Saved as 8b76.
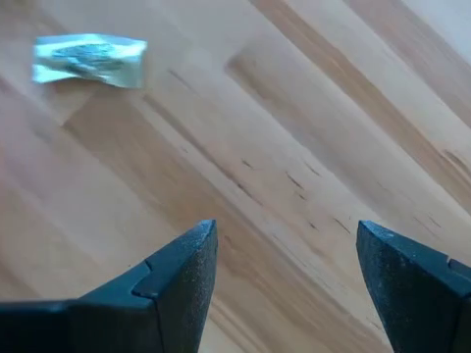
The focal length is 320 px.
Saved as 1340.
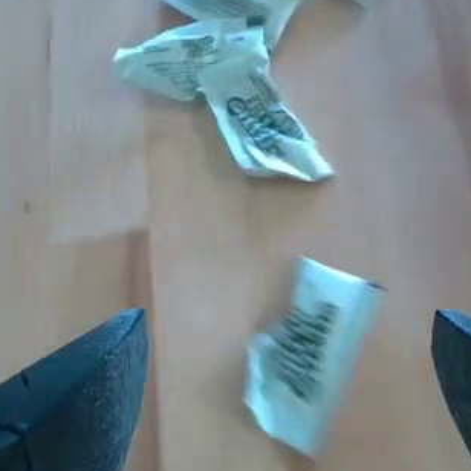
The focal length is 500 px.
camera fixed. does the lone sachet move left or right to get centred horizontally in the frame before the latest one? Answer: right
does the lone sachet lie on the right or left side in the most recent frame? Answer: right
